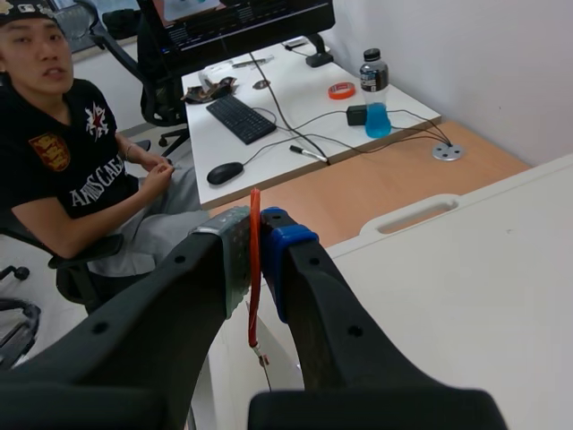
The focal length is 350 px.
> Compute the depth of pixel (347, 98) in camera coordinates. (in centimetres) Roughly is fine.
115cm.
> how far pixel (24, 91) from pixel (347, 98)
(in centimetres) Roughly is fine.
91cm.
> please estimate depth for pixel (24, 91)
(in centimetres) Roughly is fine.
88cm.
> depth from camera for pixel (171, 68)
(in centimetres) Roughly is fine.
119cm.
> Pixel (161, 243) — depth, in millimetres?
1085mm.
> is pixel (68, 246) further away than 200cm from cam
No.
